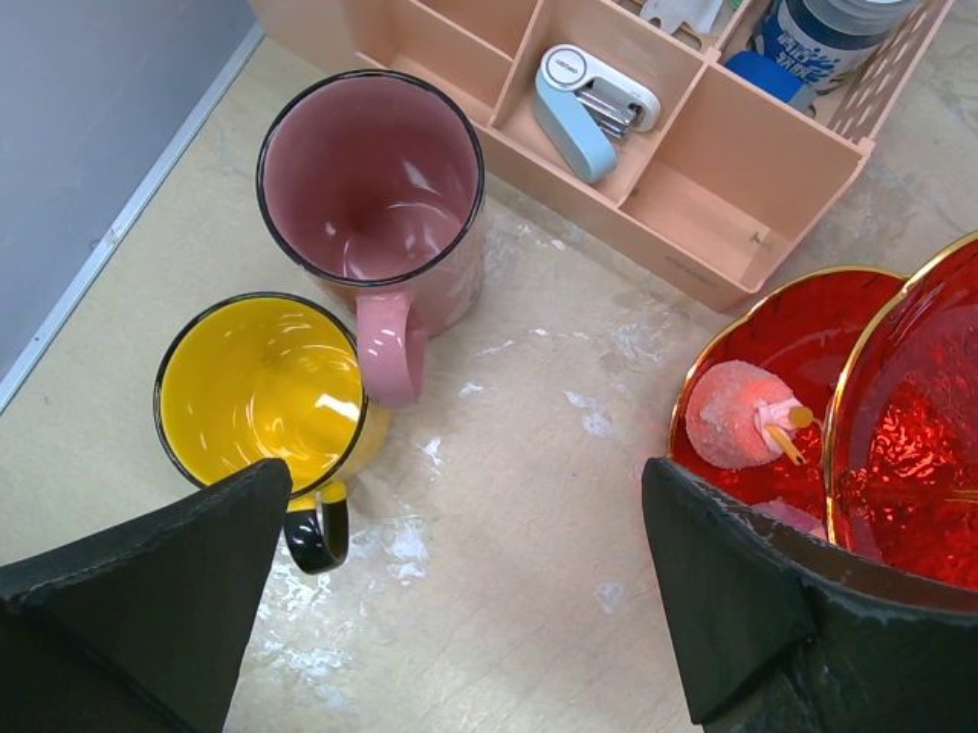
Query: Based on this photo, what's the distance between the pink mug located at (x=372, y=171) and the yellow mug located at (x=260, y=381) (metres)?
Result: That's roughly 0.124 metres.
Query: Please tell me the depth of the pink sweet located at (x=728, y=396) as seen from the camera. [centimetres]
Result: Somewhere near 29.5 centimetres.
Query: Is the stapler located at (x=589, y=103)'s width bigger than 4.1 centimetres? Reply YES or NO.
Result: YES
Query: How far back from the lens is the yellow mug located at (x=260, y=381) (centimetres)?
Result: Depth: 31.6 centimetres.
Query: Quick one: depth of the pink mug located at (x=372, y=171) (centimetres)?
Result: Maybe 28.9 centimetres.
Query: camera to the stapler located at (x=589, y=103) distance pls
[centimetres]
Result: About 30.6 centimetres.
